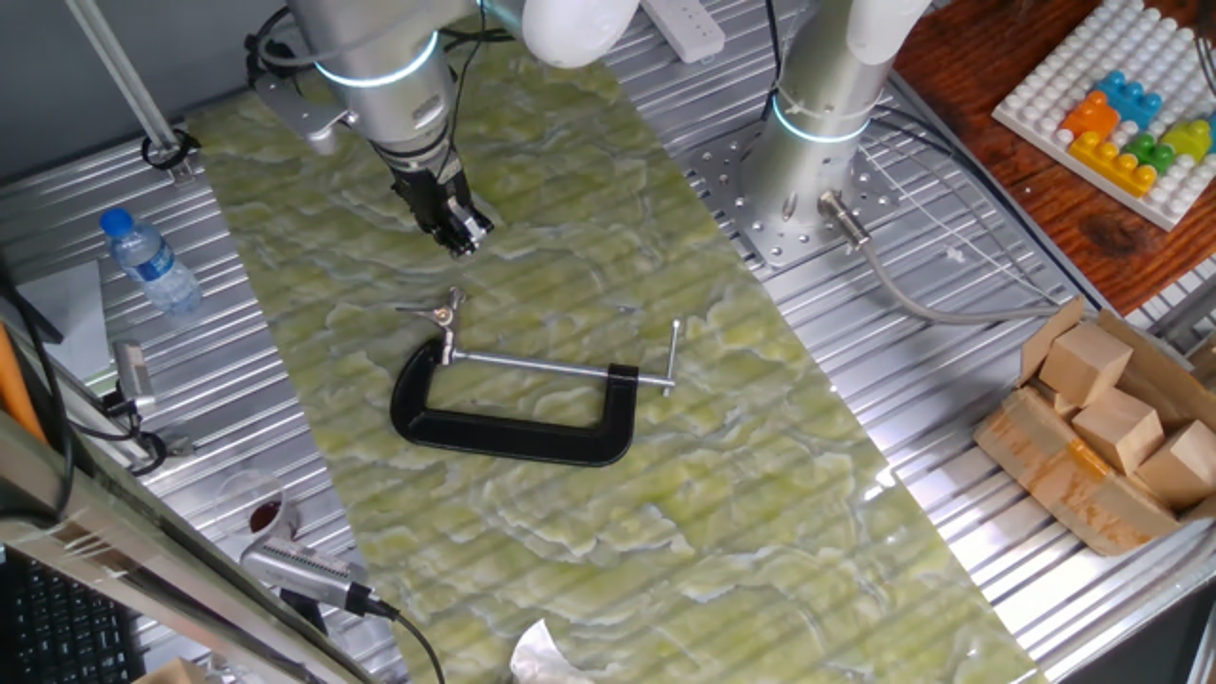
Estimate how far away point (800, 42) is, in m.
1.005
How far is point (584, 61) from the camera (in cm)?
64.2
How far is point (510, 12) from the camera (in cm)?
61.2
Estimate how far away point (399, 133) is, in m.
0.731
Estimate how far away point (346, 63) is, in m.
0.658
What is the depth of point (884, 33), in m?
0.927
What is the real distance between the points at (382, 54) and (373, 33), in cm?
2.1
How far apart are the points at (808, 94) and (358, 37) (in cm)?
57.9
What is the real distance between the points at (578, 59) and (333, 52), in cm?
18.3
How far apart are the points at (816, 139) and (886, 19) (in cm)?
19.8
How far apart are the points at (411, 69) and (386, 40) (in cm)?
4.2
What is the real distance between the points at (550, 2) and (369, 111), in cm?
19.9
